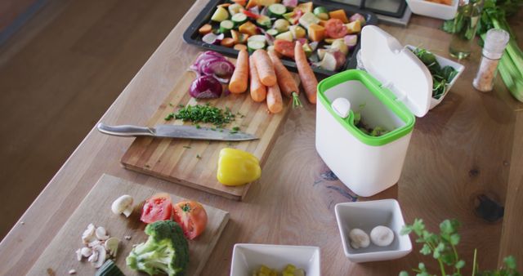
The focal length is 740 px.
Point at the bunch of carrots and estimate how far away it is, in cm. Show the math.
Location: (272, 77)
Edge pixels: (233, 73), (317, 84)
Size in the image = √((317 − 233)² + (84 − 73)²) = 85 px
True size ≈ 16.5 cm
Depth = focal length × true size ÷ size in the image = 740 × 16.5 ÷ 85 = 143.6 cm
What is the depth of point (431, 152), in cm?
134.5
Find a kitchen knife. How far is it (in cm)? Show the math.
Location: (176, 132)
Edge pixels: (96, 127), (257, 137)
Size in the image = √((257 − 96)² + (137 − 127)²) = 161 px
True size ≈ 29.3 cm
Depth = focal length × true size ÷ size in the image = 740 × 29.3 ÷ 161 = 134.7 cm
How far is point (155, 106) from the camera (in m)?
1.443
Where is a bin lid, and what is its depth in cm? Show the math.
Location: (396, 69)
Edge pixels: (363, 28), (428, 109)
Size in the image = √((428 − 363)² + (109 − 28)²) = 104 px
True size ≈ 17.6 cm
Depth = focal length × true size ÷ size in the image = 740 × 17.6 ÷ 104 = 125.2 cm
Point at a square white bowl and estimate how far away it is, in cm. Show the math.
Location: (367, 224)
Edge pixels: (334, 207), (411, 250)
Size in the image = √((411 − 334)² + (250 − 207)²) = 88 px
True size ≈ 14.1 cm
Depth = focal length × true size ÷ size in the image = 740 × 14.1 ÷ 88 = 118.6 cm
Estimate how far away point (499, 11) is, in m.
1.553
